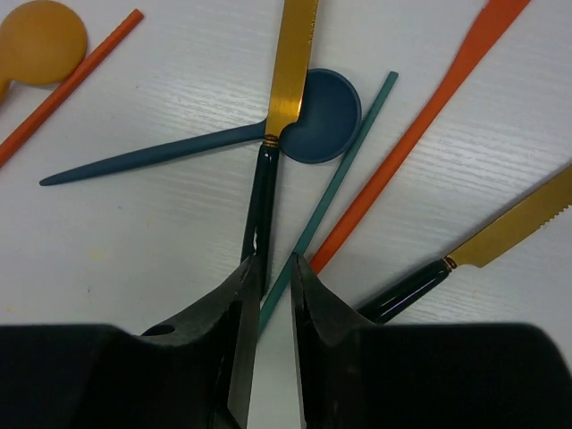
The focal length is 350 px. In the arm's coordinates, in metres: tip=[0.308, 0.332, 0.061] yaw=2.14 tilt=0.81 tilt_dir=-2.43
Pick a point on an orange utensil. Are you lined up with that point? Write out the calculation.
Orange utensil: at (497, 15)
Going straight down, the gripper lands at: (287, 249)
Offset right in the image ≈ 0.094 m
Offset up in the image ≈ 0.106 m
Image right, in the arm's axes = (cos(yaw), sin(yaw)) = (cos(2.14), sin(2.14)) = (-0.539, 0.842)
Image up, in the arm's axes = (-sin(yaw), cos(yaw)) = (-0.842, -0.539)
Move = offset right * image right + offset up * image up = 0.094 * (-0.539, 0.842) + 0.106 * (-0.842, -0.539) = (-0.140, 0.022) m
Target = tip + move = (0.308, 0.332) + (-0.140, 0.022) = (0.168, 0.354) m
Length of the move = sqrt((-0.140)^2 + 0.022^2) = 0.142 m
Lined up (within 0.02 m)? 0.142 >= 0.02, so no
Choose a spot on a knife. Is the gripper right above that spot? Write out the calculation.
Knife: at (550, 198)
Going straight down, the gripper lands at: (287, 249)
Offset right in the image ≈ 0.121 m
Offset up in the image ≈ 0.026 m
Image right, in the arm's axes = (cos(yaw), sin(yaw)) = (cos(2.14), sin(2.14)) = (-0.539, 0.842)
Image up, in the arm's axes = (-sin(yaw), cos(yaw)) = (-0.842, -0.539)
Move = offset right * image right + offset up * image up = 0.121 * (-0.539, 0.842) + 0.026 * (-0.842, -0.539) = (-0.087, 0.088) m
Target = tip + move = (0.308, 0.332) + (-0.087, 0.088) = (0.221, 0.420) m
Length of the move = sqrt((-0.087)^2 + 0.088^2) = 0.124 m
Lined up (within 0.02 m)? 0.124 >= 0.02, so no
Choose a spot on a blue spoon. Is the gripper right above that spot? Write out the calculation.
Blue spoon: at (324, 130)
Going straight down, the gripper lands at: (287, 249)
Offset right in the image ≈ 0.020 m
Offset up in the image ≈ 0.057 m
Image right, in the arm's axes = (cos(yaw), sin(yaw)) = (cos(2.14), sin(2.14)) = (-0.539, 0.842)
Image up, in the arm's axes = (-sin(yaw), cos(yaw)) = (-0.842, -0.539)
Move = offset right * image right + offset up * image up = 0.020 * (-0.539, 0.842) + 0.057 * (-0.842, -0.539) = (-0.059, -0.014) m
Target = tip + move = (0.308, 0.332) + (-0.059, -0.014) = (0.249, 0.318) m
Length of the move = sqrt((-0.059)^2 + (-0.014)^2) = 0.061 m
Lined up (within 0.02 m)? 0.061 >= 0.02, so no
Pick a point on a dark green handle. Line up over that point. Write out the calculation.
Dark green handle: at (394, 299)
Going straight down, the gripper lands at: (287, 249)
Offset right in the image ≈ 0.053 m
Offset up in the image ≈ -0.023 m
Image right, in the arm's axes = (cos(yaw), sin(yaw)) = (cos(2.14), sin(2.14)) = (-0.539, 0.842)
Image up, in the arm's axes = (-sin(yaw), cos(yaw)) = (-0.842, -0.539)
Move = offset right * image right + offset up * image up = 0.053 * (-0.539, 0.842) + (-0.023) * (-0.842, -0.539) = (-0.009, 0.057) m
Target = tip + move = (0.308, 0.332) + (-0.009, 0.057) = (0.299, 0.389) m
Length of the move = sqrt((-0.009)^2 + 0.057^2) = 0.058 m
Already lined up (within 0.02 m)? 0.058 >= 0.02, so no
